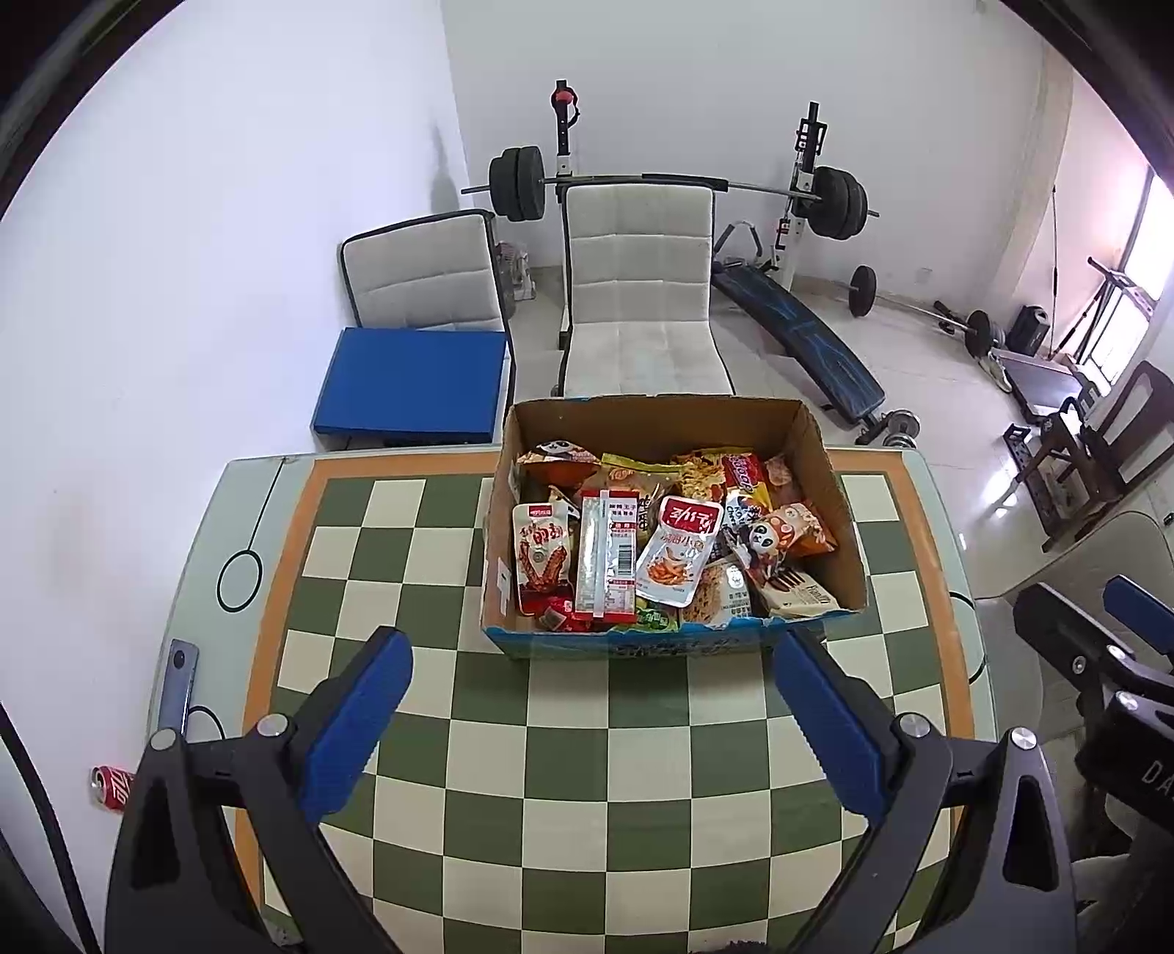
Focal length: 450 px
**the red-and-white packet how wide**
Around 0.060 metres

**Is the open cardboard box nearer to the camera than the blue cushion, or the other way round?**
The open cardboard box

**Distance of the blue cushion at (412, 388) relative to the open cardboard box at (822, 470)?**
Around 0.819 metres

**Depth estimate for the long white bar pack, please.**
Around 0.413 metres

**How much distance separates the camera from the green-and-cream chequered table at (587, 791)?**
Around 0.344 metres

